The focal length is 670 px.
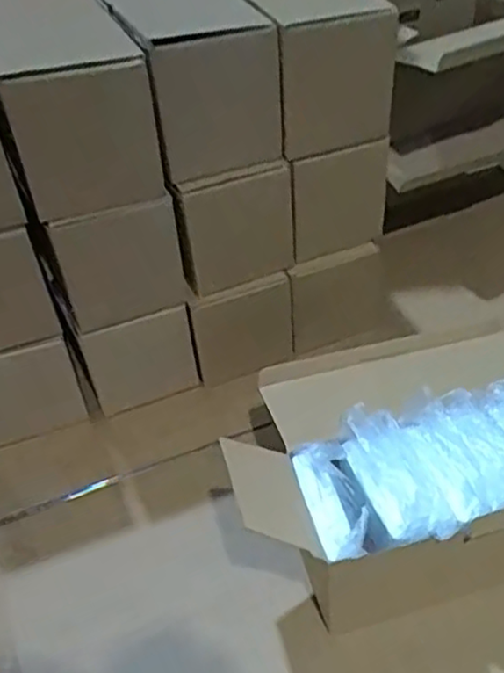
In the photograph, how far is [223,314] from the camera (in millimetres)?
607

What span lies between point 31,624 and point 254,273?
12.81 inches

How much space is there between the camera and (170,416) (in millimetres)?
641

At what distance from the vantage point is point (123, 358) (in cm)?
59.3

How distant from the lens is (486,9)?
0.83 metres

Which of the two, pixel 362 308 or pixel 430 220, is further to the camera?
pixel 430 220

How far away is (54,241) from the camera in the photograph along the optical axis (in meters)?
0.52

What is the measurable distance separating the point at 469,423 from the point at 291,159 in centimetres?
25.6

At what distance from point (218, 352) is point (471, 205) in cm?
42.4

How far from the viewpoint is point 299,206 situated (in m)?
0.58

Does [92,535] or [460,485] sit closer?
[460,485]

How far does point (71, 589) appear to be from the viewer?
1.612ft

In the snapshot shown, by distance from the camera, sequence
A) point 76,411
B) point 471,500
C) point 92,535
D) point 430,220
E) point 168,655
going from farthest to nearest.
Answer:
point 430,220, point 76,411, point 92,535, point 168,655, point 471,500

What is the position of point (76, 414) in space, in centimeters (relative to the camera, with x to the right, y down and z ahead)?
(-15.3, 7.0, 60.9)

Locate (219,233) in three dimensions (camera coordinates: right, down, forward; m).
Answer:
(-0.024, -0.081, 0.563)

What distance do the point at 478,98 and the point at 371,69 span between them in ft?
0.96

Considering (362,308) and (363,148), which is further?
(362,308)

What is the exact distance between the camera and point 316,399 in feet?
1.82

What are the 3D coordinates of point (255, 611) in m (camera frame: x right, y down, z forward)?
(0.002, 0.195, 0.462)

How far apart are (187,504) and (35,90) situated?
0.31 metres

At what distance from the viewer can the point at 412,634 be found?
1.421 feet

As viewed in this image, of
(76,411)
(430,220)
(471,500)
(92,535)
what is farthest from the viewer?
(430,220)

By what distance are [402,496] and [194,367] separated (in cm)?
27.1
